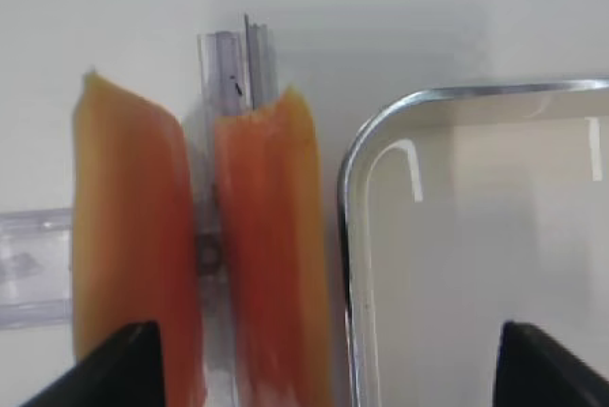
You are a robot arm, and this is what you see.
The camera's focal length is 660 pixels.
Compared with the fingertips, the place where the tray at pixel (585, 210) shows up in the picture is higher.
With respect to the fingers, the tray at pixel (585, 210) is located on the right.
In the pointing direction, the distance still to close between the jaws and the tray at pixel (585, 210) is 10.4 cm.
